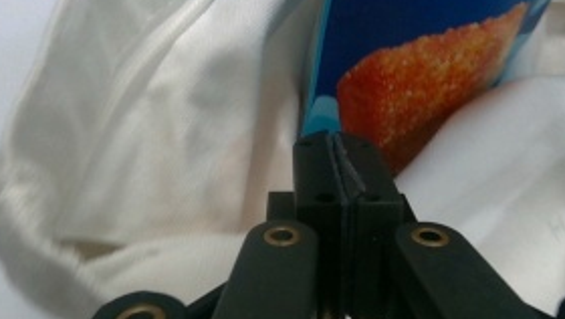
the spot at (x=275, y=267) depth (from camera) = 0.069 metres
the spot at (x=414, y=297) depth (from camera) = 0.066 metres
the spot at (x=376, y=85) depth (from camera) = 0.133 metres
